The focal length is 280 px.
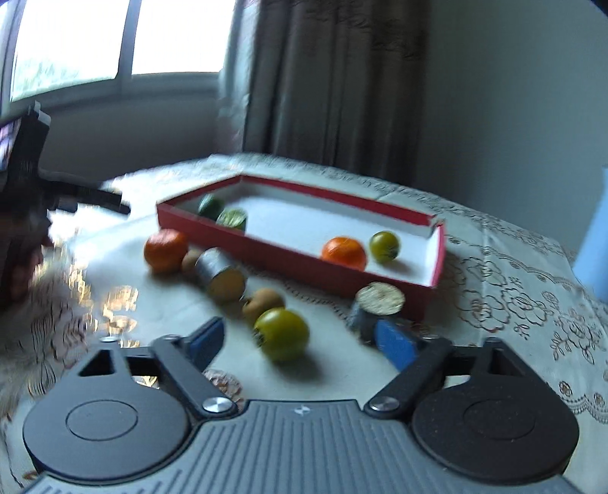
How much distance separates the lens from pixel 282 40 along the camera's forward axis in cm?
73.1

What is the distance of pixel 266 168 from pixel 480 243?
1.575 ft

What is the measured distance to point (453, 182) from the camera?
1111 millimetres

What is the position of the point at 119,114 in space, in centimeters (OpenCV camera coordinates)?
(-63.0, -47.5, 75.3)

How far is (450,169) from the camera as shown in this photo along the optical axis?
43.86 inches

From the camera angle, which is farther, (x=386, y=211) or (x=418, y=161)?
(x=418, y=161)

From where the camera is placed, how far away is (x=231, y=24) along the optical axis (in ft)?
2.377

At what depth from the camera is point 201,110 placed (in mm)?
894

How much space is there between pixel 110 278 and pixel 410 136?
4.421ft

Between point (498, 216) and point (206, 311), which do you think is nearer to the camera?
point (206, 311)

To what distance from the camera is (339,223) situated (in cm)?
38.3

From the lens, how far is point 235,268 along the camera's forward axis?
21.6cm

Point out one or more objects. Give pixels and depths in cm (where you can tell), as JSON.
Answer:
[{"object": "red-walled tray", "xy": [296, 262], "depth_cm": 24.3}, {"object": "loose green tomato", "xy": [281, 334], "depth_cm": 16.5}, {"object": "orange", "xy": [165, 251], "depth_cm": 23.5}, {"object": "blue kettle", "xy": [593, 247]}, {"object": "brown fruit", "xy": [263, 304], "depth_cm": 19.1}]

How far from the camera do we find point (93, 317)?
0.544 ft

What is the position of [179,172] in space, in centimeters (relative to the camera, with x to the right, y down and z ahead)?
(-27.4, -18.0, 58.5)

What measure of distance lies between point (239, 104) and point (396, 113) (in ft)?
2.370

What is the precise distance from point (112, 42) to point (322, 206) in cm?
102.0

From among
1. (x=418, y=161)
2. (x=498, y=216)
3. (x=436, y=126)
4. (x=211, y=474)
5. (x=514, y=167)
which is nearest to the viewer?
(x=211, y=474)
